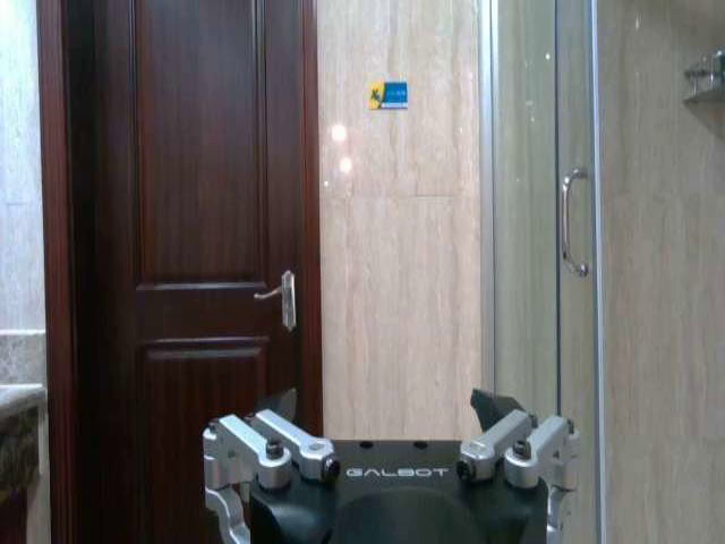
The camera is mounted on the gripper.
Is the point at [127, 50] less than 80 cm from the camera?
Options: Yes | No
No
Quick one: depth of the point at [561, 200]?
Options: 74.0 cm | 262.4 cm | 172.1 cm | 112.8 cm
74.0 cm
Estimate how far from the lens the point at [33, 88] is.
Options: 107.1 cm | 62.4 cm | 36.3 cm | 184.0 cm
107.1 cm
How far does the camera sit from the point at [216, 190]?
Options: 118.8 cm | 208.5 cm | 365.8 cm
118.8 cm
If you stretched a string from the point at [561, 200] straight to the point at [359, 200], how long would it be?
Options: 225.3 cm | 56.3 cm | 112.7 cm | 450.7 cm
56.3 cm
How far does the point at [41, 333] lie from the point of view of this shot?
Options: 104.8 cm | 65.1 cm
104.8 cm
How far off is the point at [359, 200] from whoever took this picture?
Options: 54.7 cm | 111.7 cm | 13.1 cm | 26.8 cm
111.7 cm
